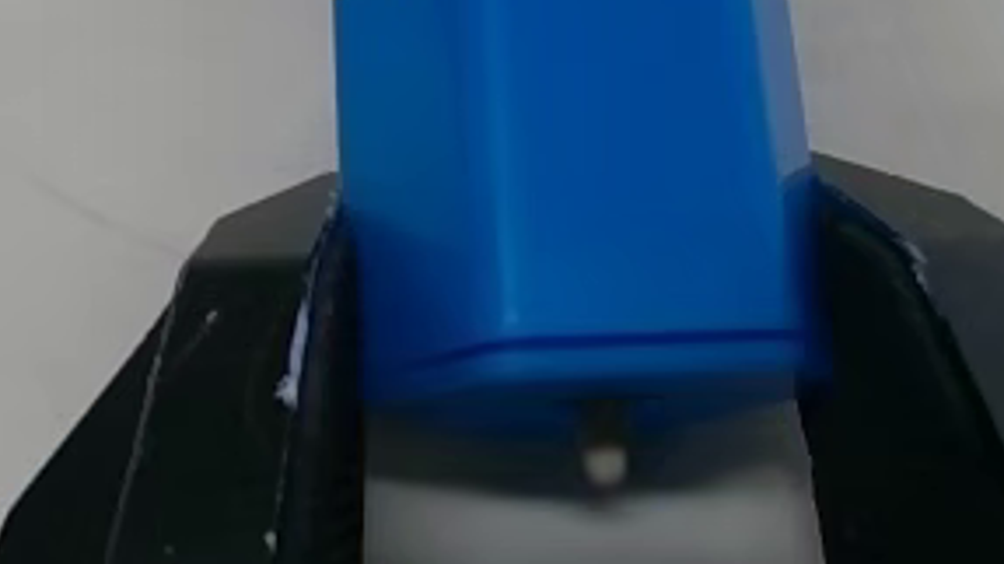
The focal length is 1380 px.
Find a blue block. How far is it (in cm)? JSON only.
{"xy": [575, 173], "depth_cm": 7.9}
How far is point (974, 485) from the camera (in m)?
0.064
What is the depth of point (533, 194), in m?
0.078
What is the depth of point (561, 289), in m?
0.076
